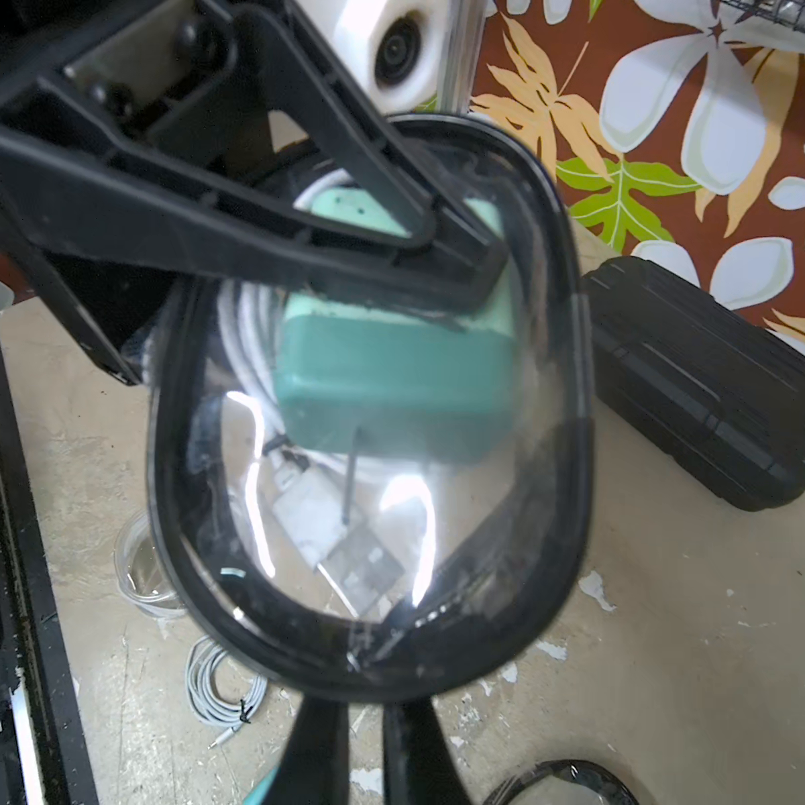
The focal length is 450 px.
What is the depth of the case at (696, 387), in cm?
41.4
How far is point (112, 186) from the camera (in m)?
0.067
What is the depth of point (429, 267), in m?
0.075
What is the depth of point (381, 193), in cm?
8.3
